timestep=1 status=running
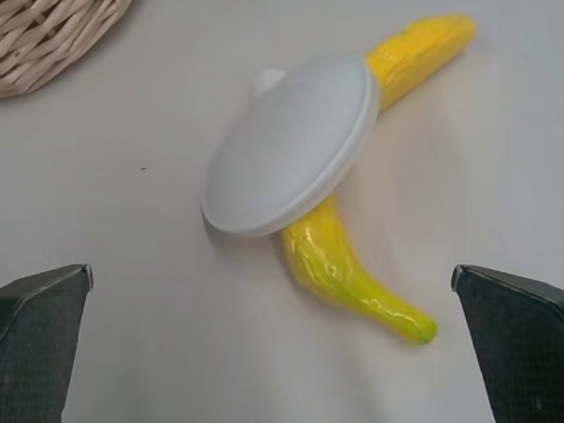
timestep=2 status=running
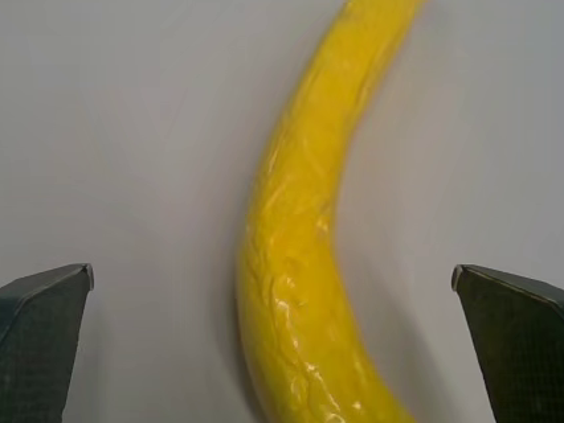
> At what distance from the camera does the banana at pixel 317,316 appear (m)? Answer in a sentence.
Seen from the camera, the banana at pixel 317,316 lies at a depth of 0.104 metres.
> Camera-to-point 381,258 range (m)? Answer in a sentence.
Seen from the camera, point 381,258 lies at a depth of 0.138 metres.
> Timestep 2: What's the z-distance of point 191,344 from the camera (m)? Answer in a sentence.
The estimated depth of point 191,344 from the camera is 0.123 metres.
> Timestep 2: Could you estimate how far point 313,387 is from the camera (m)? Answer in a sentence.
The depth at point 313,387 is 0.097 metres.
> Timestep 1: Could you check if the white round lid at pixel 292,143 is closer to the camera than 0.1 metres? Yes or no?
No.
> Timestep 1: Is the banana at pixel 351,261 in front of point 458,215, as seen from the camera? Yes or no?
Yes.
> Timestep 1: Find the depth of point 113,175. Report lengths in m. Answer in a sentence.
The depth of point 113,175 is 0.249 metres.
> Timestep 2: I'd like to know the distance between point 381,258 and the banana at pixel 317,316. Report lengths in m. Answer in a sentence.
The direct distance between point 381,258 and the banana at pixel 317,316 works out to 0.040 metres.
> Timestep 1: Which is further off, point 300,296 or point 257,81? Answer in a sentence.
Of point 300,296 and point 257,81, the one with the larger depth is point 257,81.
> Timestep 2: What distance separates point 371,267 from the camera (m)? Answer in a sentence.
The distance from the camera to point 371,267 is 0.137 metres.
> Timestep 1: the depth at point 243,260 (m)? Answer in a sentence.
The distance between the camera and point 243,260 comes out to 0.220 metres.
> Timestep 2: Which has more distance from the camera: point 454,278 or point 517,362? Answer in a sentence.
Out of point 517,362 and point 454,278, the one further from the camera is point 454,278.
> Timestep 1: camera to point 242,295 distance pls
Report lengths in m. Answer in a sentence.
Point 242,295 has a depth from the camera of 0.213 metres.
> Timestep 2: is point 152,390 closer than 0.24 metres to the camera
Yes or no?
Yes.
